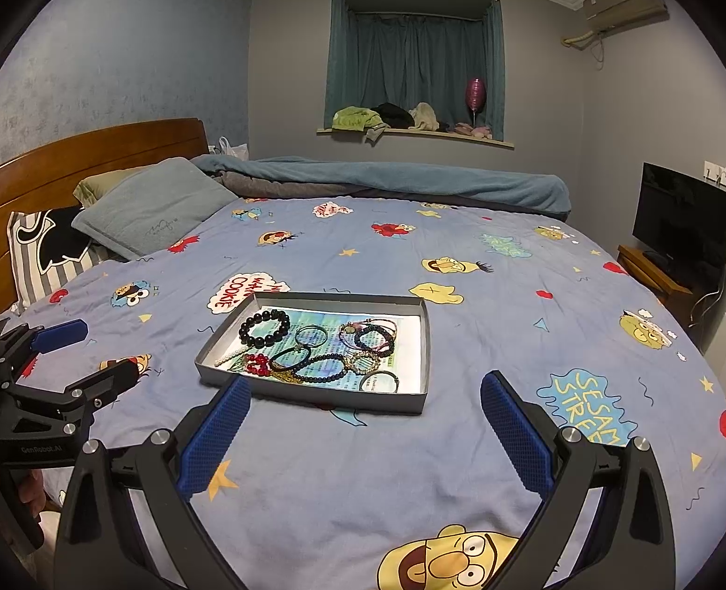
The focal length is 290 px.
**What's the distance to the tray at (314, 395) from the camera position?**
approximately 0.302 m

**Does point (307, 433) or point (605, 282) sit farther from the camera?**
point (605, 282)

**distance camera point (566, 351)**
approximately 0.351 m

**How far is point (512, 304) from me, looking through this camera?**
approximately 0.474 m

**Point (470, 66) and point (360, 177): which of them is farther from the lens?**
point (470, 66)

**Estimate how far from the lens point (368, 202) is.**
approximately 1.142 m

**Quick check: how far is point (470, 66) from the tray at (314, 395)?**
approximately 3.050 m

